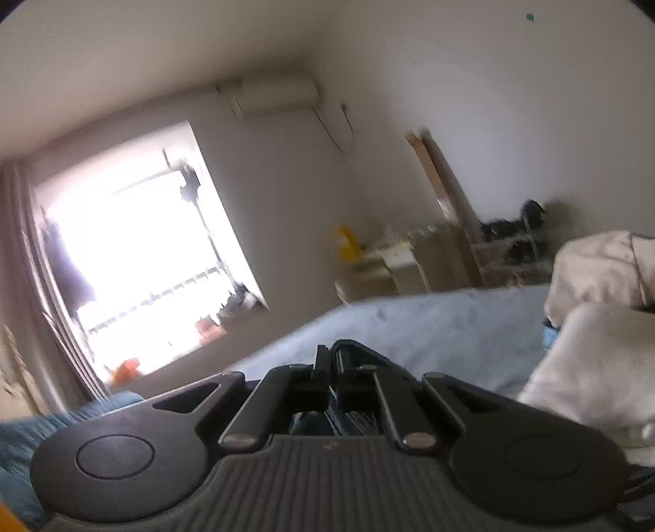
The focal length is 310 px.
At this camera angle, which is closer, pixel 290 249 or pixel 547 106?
pixel 547 106

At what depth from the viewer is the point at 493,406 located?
0.225ft

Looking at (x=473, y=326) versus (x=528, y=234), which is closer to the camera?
(x=473, y=326)

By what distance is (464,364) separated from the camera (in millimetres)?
604

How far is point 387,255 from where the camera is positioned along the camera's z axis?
198.0 centimetres

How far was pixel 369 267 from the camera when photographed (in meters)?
2.189

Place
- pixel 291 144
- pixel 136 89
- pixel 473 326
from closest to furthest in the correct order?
pixel 473 326
pixel 136 89
pixel 291 144

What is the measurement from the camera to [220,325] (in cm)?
219.4

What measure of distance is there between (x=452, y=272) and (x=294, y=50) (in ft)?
7.460

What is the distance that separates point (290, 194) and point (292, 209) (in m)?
0.130

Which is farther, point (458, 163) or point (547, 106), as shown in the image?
point (458, 163)

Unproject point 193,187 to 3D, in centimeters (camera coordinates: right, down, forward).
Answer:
(-126.6, -79.3, 236.1)

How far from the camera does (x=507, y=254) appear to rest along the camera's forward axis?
5.072ft

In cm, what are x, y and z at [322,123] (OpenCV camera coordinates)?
(-14.3, -143.5, 255.5)

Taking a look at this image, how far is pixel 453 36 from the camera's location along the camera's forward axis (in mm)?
1215

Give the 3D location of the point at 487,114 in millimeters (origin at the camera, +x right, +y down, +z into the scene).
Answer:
(829, -906, 1346)

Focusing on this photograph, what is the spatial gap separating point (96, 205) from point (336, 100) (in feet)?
7.636

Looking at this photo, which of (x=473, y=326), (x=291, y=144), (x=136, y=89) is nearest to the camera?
(x=473, y=326)

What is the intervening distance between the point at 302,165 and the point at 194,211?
3.402ft

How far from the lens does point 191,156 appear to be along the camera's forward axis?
2260 mm

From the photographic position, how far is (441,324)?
0.862m

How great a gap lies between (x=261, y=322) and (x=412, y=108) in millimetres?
1845

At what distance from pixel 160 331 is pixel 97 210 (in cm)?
124.9
